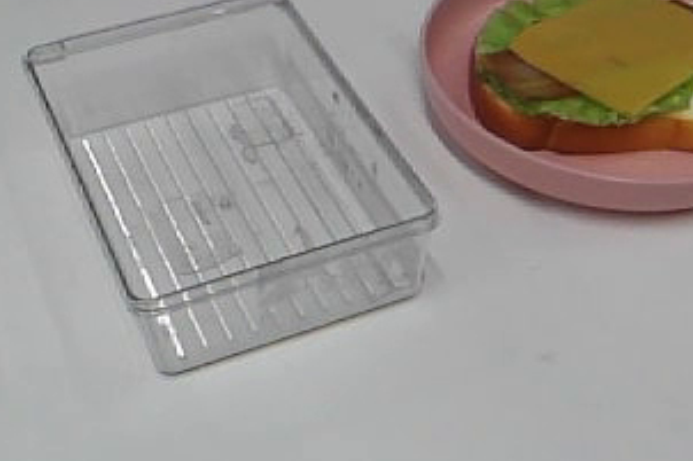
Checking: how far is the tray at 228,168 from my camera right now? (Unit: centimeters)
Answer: 56.0 centimeters
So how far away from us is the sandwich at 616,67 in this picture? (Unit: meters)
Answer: 0.557 meters
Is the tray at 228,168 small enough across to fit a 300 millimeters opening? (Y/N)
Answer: Y
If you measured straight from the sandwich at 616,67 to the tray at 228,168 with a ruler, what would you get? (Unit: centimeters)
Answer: 19.7 centimeters
